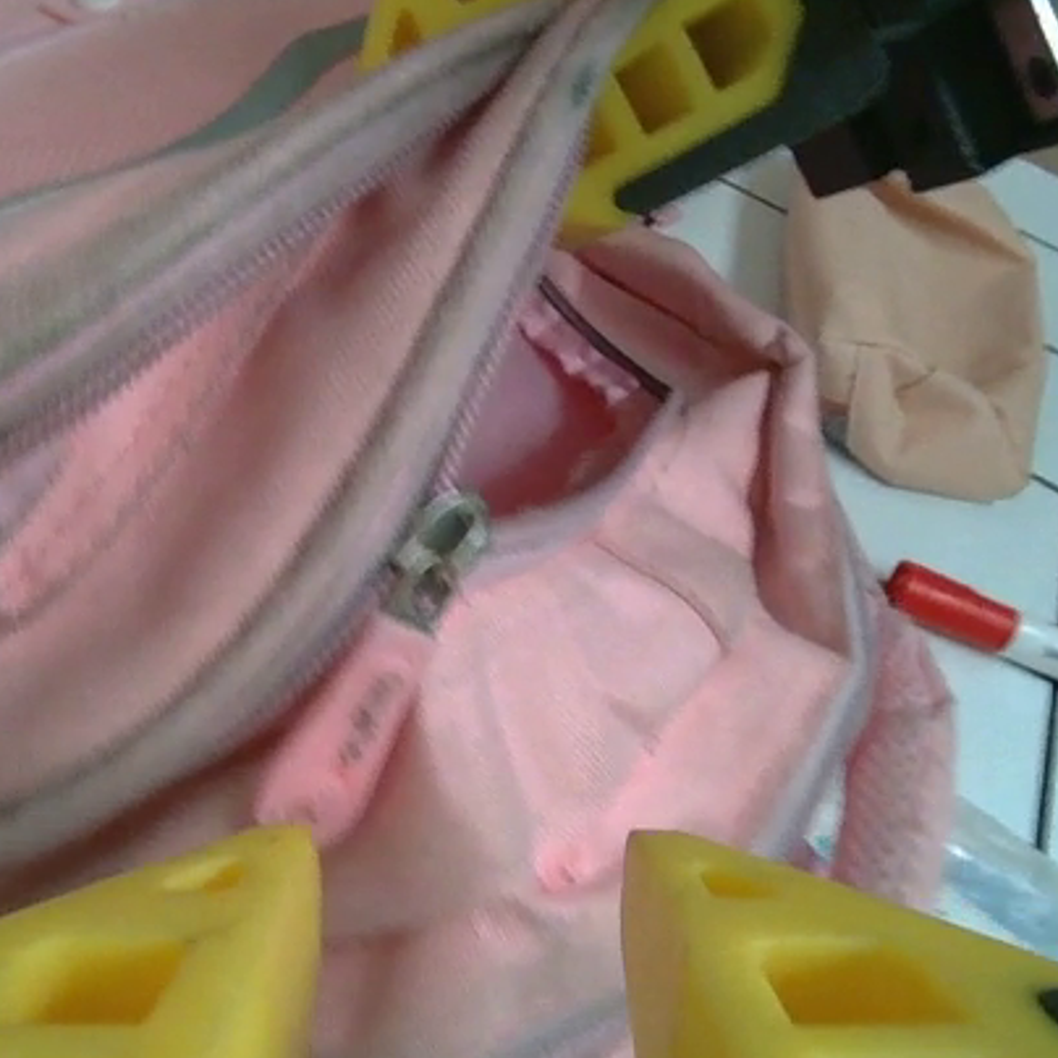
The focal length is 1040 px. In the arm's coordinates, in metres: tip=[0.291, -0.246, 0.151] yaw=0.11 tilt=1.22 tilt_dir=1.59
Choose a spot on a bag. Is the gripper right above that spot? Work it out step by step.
Bag: at (147, 462)
Spot straight below the gripper: (369, 1043)
Gap right in the image ≈ -0.038 m
Gap up in the image ≈ 0.053 m
Image right, in the arm's axes = (cos(yaw), sin(yaw)) = (cos(0.11), sin(0.11)) = (0.994, 0.110)
Image up, in the arm's axes = (-sin(yaw), cos(yaw)) = (-0.110, 0.994)
Move = gap right × image right + gap up × image up = -0.038 × (0.994, 0.110) + 0.053 × (-0.110, 0.994) = (-0.044, 0.049) m
Goal = tip + move = (0.291, -0.246) + (-0.044, 0.049) = (0.247, -0.197) m
Length of the move = √((-0.044)² + 0.049²) = 0.066 m
Lined up (within 0.02 m)? 0.066 ≥ 0.02, so no
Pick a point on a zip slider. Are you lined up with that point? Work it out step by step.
Zip slider: at (320, 776)
Spot straight below the gripper: (369, 1043)
Gap right in the image ≈ -0.012 m
Gap up in the image ≈ 0.021 m
Image right, in the arm's axes = (cos(yaw), sin(yaw)) = (cos(0.11), sin(0.11)) = (0.994, 0.110)
Image up, in the arm's axes = (-sin(yaw), cos(yaw)) = (-0.110, 0.994)
Move = gap right × image right + gap up × image up = -0.012 × (0.994, 0.110) + 0.021 × (-0.110, 0.994) = (-0.014, 0.020) m
Goal = tip + move = (0.291, -0.246) + (-0.014, 0.020) = (0.277, -0.226) m
Length of the move = √((-0.014)² + 0.020²) = 0.024 m
Lined up (within 0.02 m)? 0.024 ≥ 0.02, so no
